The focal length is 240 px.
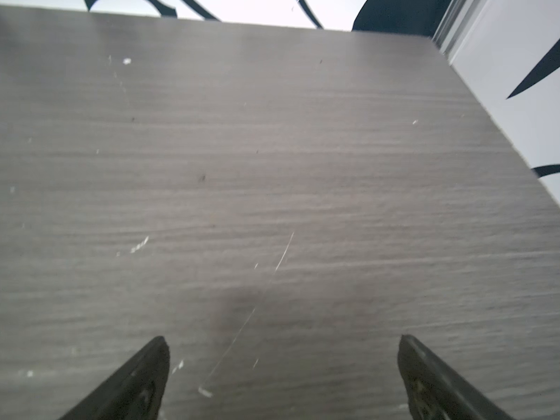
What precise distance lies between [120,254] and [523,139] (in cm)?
43.5

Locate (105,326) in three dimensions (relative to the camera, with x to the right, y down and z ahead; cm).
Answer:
(-9.2, 5.8, 12.8)

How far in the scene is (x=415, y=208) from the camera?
0.184 meters

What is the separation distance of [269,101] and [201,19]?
0.206 meters

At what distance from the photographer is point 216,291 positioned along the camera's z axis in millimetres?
140

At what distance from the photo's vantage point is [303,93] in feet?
0.839

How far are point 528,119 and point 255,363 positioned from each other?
1.305 feet

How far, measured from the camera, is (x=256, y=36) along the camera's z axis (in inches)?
12.60

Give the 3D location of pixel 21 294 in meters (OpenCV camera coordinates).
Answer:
(-0.142, 0.044, 0.134)

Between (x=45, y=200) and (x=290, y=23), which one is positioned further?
(x=290, y=23)

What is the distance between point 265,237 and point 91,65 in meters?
0.261

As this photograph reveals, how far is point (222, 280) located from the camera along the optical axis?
0.144m

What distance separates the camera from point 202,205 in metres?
0.171

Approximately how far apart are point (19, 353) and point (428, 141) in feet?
1.065

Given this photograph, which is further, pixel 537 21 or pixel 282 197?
pixel 537 21

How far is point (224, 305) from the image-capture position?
0.447 feet

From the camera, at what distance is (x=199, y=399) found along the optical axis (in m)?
0.114

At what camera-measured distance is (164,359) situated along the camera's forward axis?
0.296 feet

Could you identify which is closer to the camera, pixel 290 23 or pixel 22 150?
pixel 22 150

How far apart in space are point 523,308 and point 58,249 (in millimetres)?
295

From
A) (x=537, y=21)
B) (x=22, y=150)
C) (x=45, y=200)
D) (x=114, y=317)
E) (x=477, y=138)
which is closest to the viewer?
(x=114, y=317)

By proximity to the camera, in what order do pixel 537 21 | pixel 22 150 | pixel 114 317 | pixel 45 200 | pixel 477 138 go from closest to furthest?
pixel 114 317 → pixel 45 200 → pixel 22 150 → pixel 477 138 → pixel 537 21

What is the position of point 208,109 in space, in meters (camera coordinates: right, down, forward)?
(-0.068, -0.089, 0.228)
